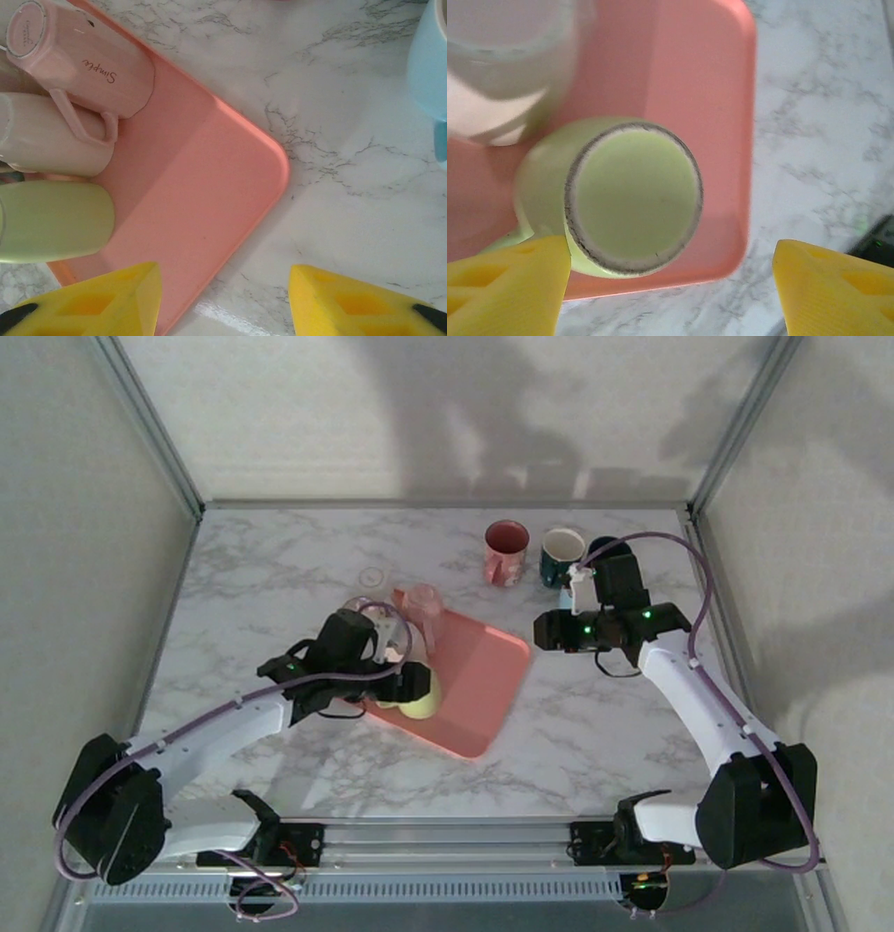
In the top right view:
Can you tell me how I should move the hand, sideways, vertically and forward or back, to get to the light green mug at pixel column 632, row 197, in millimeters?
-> left: 15 mm, up: 14 mm and forward: 12 mm
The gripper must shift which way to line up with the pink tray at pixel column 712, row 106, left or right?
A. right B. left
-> A. right
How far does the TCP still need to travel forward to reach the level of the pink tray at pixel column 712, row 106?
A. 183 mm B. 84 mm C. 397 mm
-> A. 183 mm
